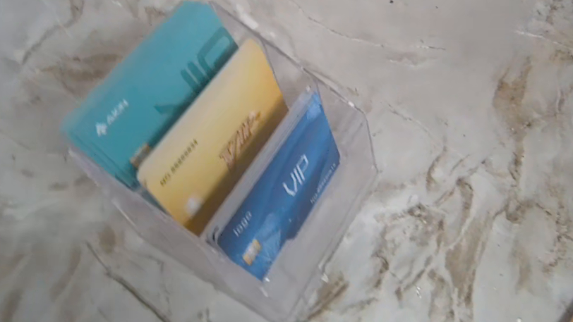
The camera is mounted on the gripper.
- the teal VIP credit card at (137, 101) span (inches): 3
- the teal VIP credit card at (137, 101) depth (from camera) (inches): 8
